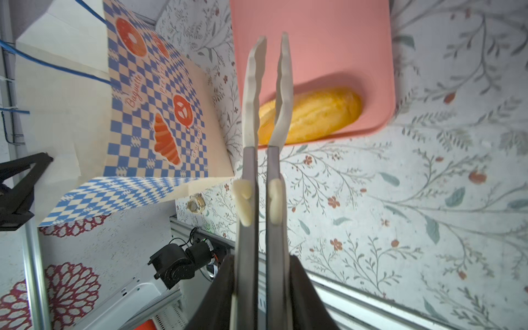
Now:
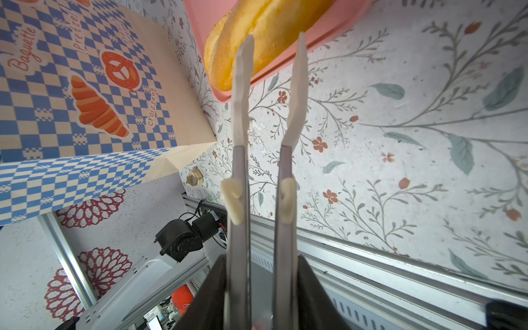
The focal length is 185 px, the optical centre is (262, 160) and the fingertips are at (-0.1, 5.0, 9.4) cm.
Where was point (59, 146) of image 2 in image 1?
[137, 167]
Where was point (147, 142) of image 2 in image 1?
[189, 171]
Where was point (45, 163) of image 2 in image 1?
[117, 180]
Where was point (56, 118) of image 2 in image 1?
[142, 145]
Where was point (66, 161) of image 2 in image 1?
[131, 180]
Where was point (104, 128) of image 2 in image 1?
[167, 156]
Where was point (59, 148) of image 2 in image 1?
[137, 169]
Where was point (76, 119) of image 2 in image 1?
[152, 147]
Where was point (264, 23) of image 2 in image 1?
[314, 117]
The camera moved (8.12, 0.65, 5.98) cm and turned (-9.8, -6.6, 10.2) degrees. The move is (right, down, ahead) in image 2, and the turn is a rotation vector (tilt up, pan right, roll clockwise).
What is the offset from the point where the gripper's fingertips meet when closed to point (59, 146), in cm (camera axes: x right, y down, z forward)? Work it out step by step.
In image 1: (137, 167)
Lens distortion: small
Without the rotation = (137, 167) rotated by (9.8, 6.6, -10.2) degrees = (166, 155)
Shift in x = 166 − 59 = 107 px
Pixels from centre = 166 − 262 = -96 px
Depth = (focal length × move right − pixels from centre × move ahead) ÷ shift = (185 × 8.12 − (-96) × 5.98) ÷ 107 = (1502.2 − (-574.08)) ÷ 107 = 2076.28 ÷ 107 = 19.4 cm
Right of the camera = (x − centre x) × depth ÷ focal length = (59 − 262) × 19.4 ÷ 185 = -21.3 cm
Down from the camera = (y − centre y) × depth ÷ focal length = (146 − 160) × 19.4 ÷ 185 = -1.5 cm
Offset = (right, down, depth) − fingertips = (-21.3, -1.5, 19.4) − (-0.1, 5.0, 9.4) = (-21.2, -6.5, 10.0) cm
Would the fingertips close on that exact spot? no
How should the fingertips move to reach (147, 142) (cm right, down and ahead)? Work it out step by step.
In image 1: (189, 171)
Lens distortion: small
Without the rotation = (189, 171) rotated by (9.8, 6.6, -10.2) degrees = (213, 150)
Shift in x = 213 − 147 = 66 px
Pixels from centre = 213 − 262 = -49 px
Depth = (focal length × move right − pixels from centre × move ahead) ÷ shift = (185 × 8.12 − (-49) × 5.98) ÷ 66 = (1502.2 − (-293.02)) ÷ 66 = 1795.22 ÷ 66 = 27.2 cm
Right of the camera = (x − centre x) × depth ÷ focal length = (147 − 262) × 27.2 ÷ 185 = -16.9 cm
Down from the camera = (y − centre y) × depth ÷ focal length = (142 − 160) × 27.2 ÷ 185 = -2.6 cm
Offset = (right, down, depth) − fingertips = (-16.9, -2.6, 27.2) − (-0.1, 5.0, 9.4) = (-16.8, -7.6, 17.8) cm
Would the fingertips close on that exact spot? no
